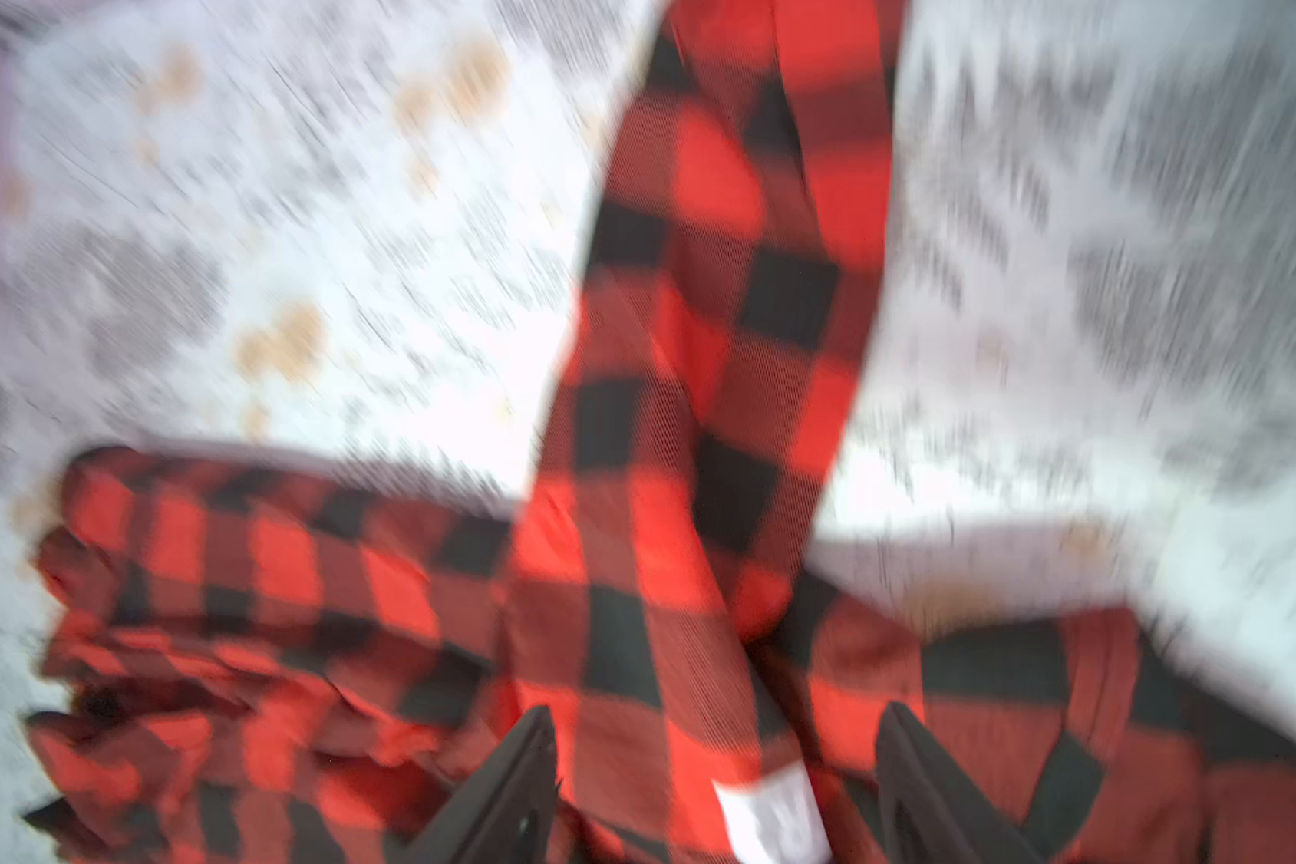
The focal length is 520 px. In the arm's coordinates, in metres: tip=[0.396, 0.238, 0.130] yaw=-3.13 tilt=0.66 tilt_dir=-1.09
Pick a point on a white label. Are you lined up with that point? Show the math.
White label: at (773, 822)
Spot straight below the gripper: (803, 618)
Offset right in the image ≈ -0.007 m
Offset up in the image ≈ -0.055 m
Image right, in the arm's axes = (cos(yaw), sin(yaw)) = (cos(-3.13), sin(-3.13)) = (-1.000, -0.012)
Image up, in the arm's axes = (-sin(yaw), cos(yaw)) = (0.012, -1.000)
Move = offset right * image right + offset up * image up = -0.007 * (-1.000, -0.012) + (-0.055) * (0.012, -1.000) = (0.006, 0.055) m
Goal = tip + move = (0.396, 0.238) + (0.006, 0.055) = (0.402, 0.293) m
Length of the move = sqrt(0.006^2 + 0.055^2) = 0.055 m
Lined up (within 0.02 m)? 0.055 >= 0.02, so no
